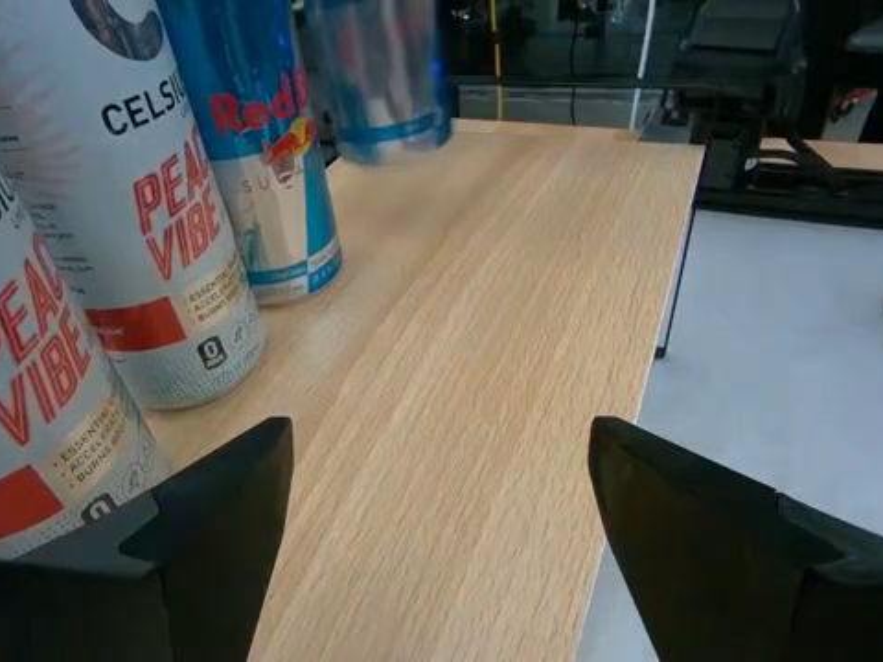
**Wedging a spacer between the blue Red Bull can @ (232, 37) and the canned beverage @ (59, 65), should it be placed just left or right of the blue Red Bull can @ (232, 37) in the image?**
left

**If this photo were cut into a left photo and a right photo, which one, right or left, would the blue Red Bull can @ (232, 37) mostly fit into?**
left

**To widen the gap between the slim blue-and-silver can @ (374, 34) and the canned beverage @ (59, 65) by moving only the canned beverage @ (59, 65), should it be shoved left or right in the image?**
left

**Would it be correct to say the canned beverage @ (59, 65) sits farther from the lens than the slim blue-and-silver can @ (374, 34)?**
no

